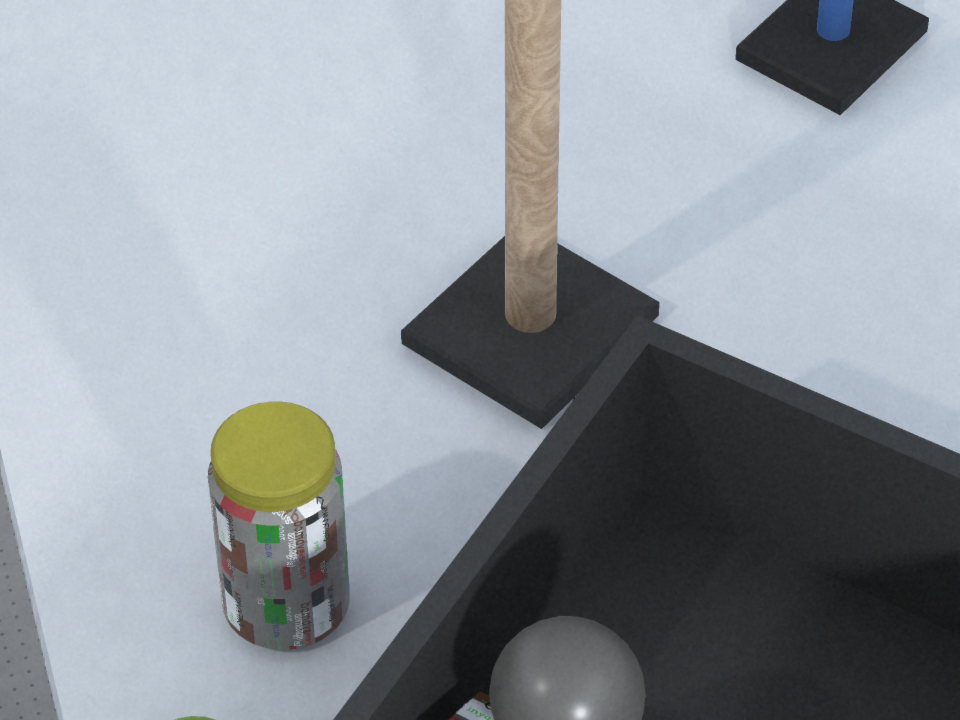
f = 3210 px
(1) Find the depth of the jar at (279, 525). Give it in feet. Tell me briefly.
Solution: It's about 5.0 ft away.
(2) Find the depth of point (362, 128). Give it in feet. Tell me briefly.
Solution: It's about 6.1 ft away.
(3) Find the depth of point (614, 435). Give it in feet. Tell me briefly.
Solution: It's about 5.3 ft away.
(4) Find the depth of point (367, 599). Give it in feet. Tell me briefly.
Solution: It's about 5.4 ft away.
(5) Find the depth of point (780, 571). Give it in feet. Tell me briefly.
Solution: It's about 5.4 ft away.
(6) Find the depth of point (651, 633). Give it in feet. Tell me briefly.
Solution: It's about 5.3 ft away.
